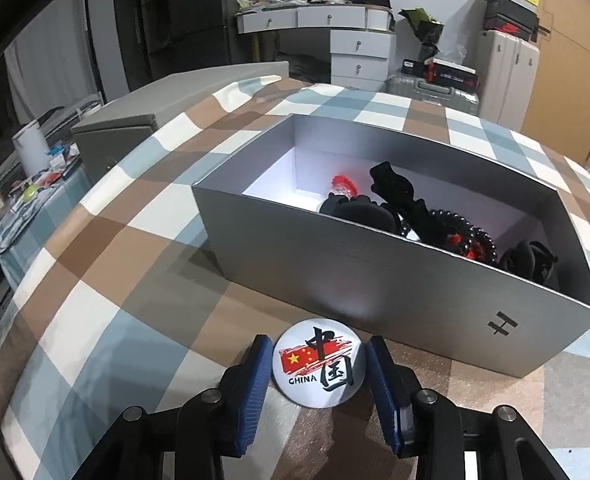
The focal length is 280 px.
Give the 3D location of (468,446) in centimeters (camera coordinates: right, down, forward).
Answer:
(5.1, 6.0, 5.2)

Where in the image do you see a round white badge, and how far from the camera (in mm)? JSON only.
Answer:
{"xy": [320, 364], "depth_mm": 111}

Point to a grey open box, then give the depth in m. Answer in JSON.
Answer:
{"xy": [403, 270], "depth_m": 0.090}

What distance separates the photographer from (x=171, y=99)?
1.172ft

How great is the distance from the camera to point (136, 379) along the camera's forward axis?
0.12m

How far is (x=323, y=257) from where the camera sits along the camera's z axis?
0.347ft

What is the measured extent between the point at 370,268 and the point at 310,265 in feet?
0.09

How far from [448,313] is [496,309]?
0.02 metres

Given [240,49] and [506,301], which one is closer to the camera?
[506,301]

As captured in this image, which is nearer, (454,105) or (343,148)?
(343,148)

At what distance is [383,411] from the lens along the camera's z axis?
7.5 cm

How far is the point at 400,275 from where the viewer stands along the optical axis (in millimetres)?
92

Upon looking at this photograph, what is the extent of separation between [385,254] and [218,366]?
0.09 meters

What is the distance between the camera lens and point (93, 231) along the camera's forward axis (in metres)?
0.21

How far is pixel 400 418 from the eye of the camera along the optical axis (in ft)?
0.20

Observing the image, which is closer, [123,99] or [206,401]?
[206,401]

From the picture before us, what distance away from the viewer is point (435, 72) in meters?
1.02

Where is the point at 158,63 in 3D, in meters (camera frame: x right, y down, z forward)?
(-1.215, -1.561, 1.823)

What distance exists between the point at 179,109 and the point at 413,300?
387 mm
